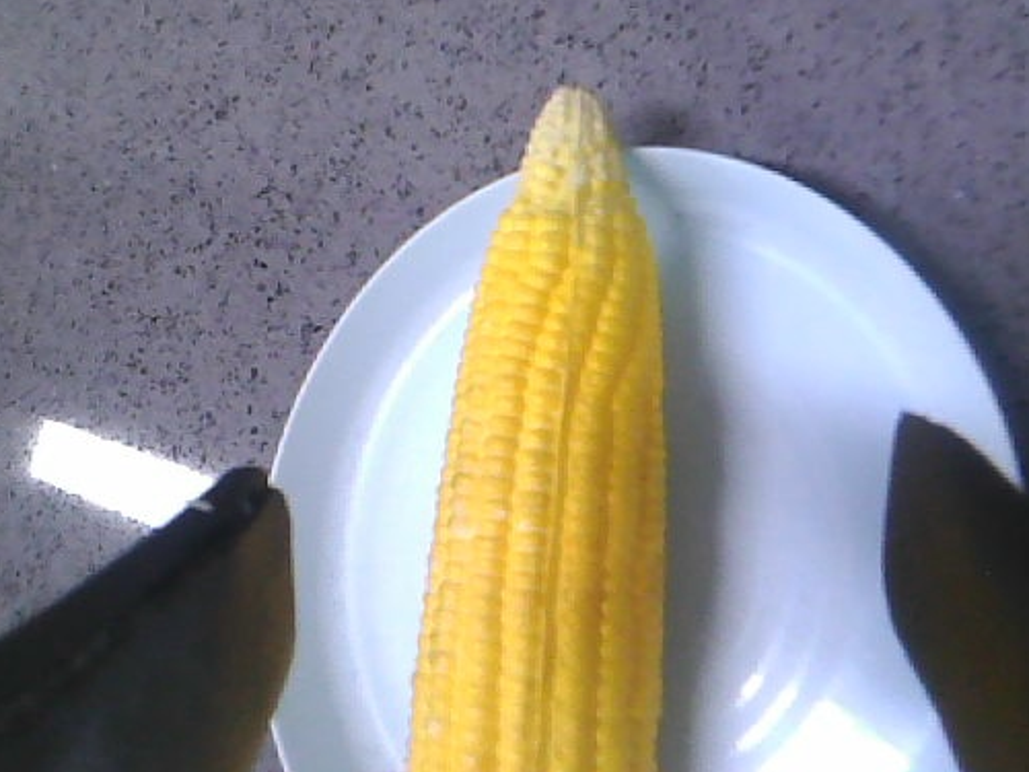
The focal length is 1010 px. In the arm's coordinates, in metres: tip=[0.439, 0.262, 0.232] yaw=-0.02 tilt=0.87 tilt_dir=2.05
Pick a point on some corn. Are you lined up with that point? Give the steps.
Corn: at (542, 628)
Where the gripper would land if lowered straight down: (867, 582)
Error right in the image ≈ -0.051 m
Error up in the image ≈ -0.008 m
Image right, in the arm's axes = (cos(yaw), sin(yaw)) = (cos(-0.02), sin(-0.02)) = (1.000, -0.020)
Image up, in the arm's axes = (-sin(yaw), cos(yaw)) = (0.020, 1.000)
Move = error right × image right + error up × image up = -0.051 × (1.000, -0.020) + (-0.008) × (0.020, 1.000) = (-0.051, -0.007) m
New position = tip + move = (0.439, 0.262) + (-0.051, -0.007) = (0.388, 0.255) m
Distance to move = √((-0.051)² + (-0.007)²) = 0.051 m
Lined up (within 0.02 m)? 0.051 ≥ 0.02, so no
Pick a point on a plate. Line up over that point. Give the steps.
Plate: at (807, 336)
Where the gripper would land if lowered straight down: (867, 582)
Error right in the image ≈ -0.005 m
Error up in the image ≈ 0.051 m
Image right, in the arm's axes = (cos(yaw), sin(yaw)) = (cos(-0.02), sin(-0.02)) = (1.000, -0.020)
Image up, in the arm's axes = (-sin(yaw), cos(yaw)) = (0.020, 1.000)
Move = error right × image right + error up × image up = -0.005 × (1.000, -0.020) + 0.051 × (0.020, 1.000) = (-0.004, 0.051) m
New position = tip + move = (0.439, 0.262) + (-0.004, 0.051) = (0.435, 0.313) m
Distance to move = √((-0.004)² + 0.051²) = 0.051 m
Lined up before moving (within 0.02 m)? 0.051 ≥ 0.02, so no
